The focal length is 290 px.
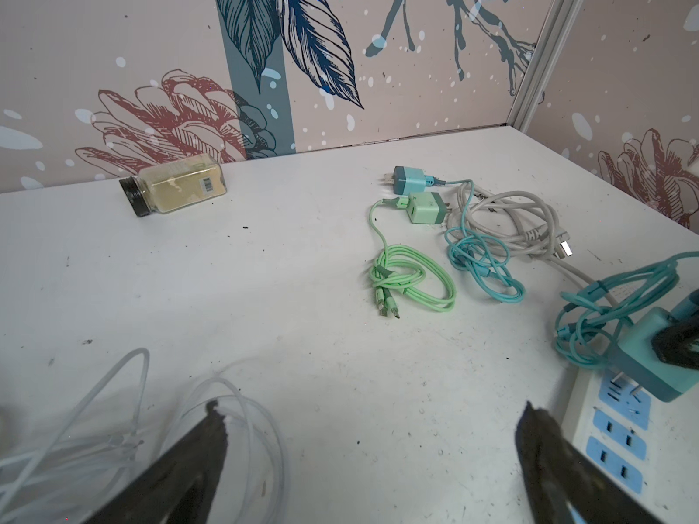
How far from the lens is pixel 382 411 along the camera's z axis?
0.776 ft

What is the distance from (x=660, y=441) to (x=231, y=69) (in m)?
0.633

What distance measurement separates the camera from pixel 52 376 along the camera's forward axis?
0.246 meters

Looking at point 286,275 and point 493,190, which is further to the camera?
point 493,190

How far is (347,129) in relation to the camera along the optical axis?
57.2 cm

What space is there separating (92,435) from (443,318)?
293mm

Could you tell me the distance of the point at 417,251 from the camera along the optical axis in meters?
0.353

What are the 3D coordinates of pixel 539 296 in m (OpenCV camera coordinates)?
(0.220, 0.037, 0.326)

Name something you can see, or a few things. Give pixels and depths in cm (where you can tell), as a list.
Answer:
- green charger (423, 208): 38.5 cm
- teal charger (409, 178): 43.1 cm
- white power strip (609, 436): 20.3 cm
- plug (652, 363): 18.9 cm
- grey-white cord (509, 217)

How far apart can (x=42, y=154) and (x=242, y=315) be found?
1.250ft

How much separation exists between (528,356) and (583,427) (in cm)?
7.3

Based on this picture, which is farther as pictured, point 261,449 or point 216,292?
point 216,292

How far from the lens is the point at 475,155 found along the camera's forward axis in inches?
22.08

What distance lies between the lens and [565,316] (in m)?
0.308

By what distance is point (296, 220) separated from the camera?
1.287 ft

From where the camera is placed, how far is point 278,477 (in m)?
0.206

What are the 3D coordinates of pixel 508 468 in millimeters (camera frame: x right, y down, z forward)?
(118, 143, 213)

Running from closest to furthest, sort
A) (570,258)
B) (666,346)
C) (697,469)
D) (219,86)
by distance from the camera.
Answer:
1. (666,346)
2. (697,469)
3. (570,258)
4. (219,86)
